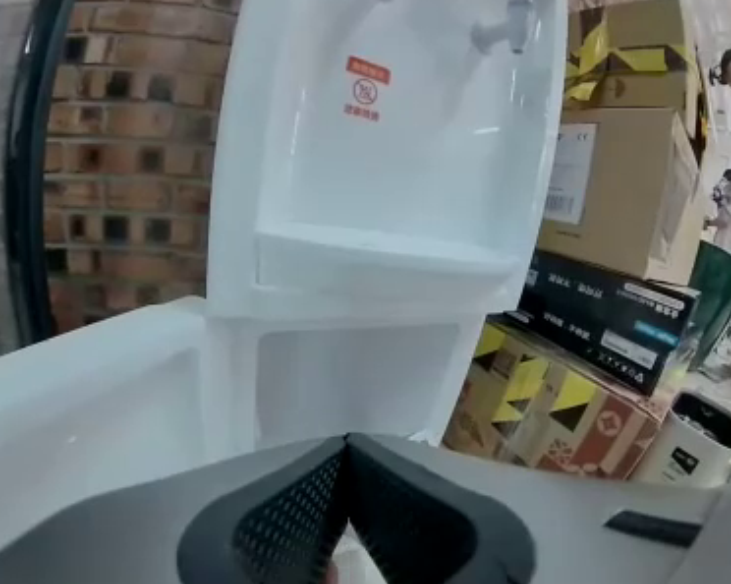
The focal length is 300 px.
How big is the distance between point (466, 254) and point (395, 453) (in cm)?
19.6

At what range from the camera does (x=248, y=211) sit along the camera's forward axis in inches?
6.17

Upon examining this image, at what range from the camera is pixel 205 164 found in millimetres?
433

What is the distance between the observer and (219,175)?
144 millimetres

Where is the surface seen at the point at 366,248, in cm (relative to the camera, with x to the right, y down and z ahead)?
(0.1, -2.8, 19.1)

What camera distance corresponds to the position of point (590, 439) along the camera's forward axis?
0.365 meters

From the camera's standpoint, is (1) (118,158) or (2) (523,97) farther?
(1) (118,158)

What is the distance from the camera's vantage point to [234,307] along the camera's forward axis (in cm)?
17.3

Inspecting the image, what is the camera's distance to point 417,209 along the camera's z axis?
24.6cm

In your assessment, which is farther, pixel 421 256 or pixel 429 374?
pixel 429 374

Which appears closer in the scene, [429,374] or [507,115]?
[507,115]

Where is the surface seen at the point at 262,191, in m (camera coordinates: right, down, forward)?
(-0.060, -0.058, 0.161)

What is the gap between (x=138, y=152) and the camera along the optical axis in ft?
1.230

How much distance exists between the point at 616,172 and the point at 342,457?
1.659 ft

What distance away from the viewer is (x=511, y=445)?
0.481 m

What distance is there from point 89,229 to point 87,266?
6.9 cm

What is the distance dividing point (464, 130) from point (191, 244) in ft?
1.525

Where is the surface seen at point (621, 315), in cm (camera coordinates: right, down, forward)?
(39.6, 4.1, 38.1)

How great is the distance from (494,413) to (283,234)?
52.6 cm

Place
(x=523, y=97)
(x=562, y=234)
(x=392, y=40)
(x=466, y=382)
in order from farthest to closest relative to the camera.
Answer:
(x=466, y=382) → (x=562, y=234) → (x=523, y=97) → (x=392, y=40)

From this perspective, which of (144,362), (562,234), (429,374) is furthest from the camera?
(562,234)

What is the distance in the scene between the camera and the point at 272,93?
14.0cm

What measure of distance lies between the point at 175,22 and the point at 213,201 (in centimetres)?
48.7
